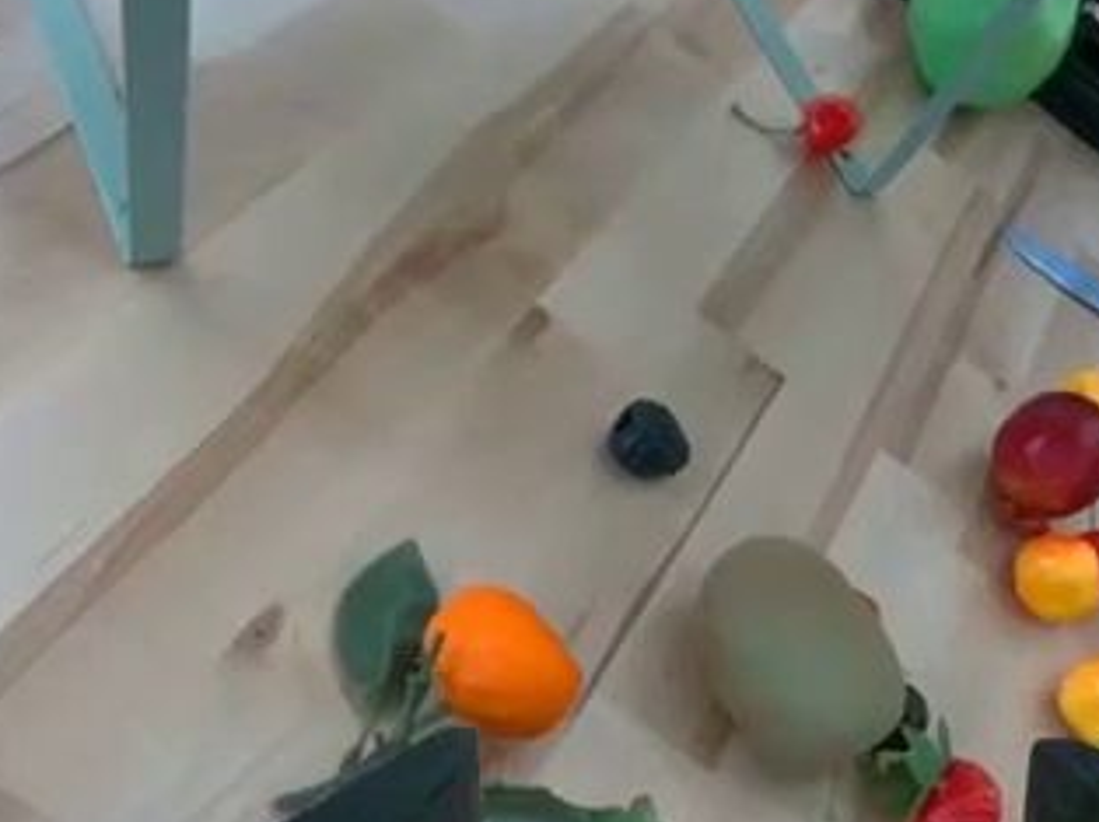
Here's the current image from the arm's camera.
Input: Someone behind the camera is looking at the green fruit at column 799, row 659. Which way should they turn their head to see the orange fruit at column 512, row 676, right or left?
a: right b: left
Output: b
Input: If the orange fruit at column 512, row 676 is handed over to where the green fruit at column 799, row 659 sits, which way does it travel in the image, right or left?
a: right b: left
Output: a
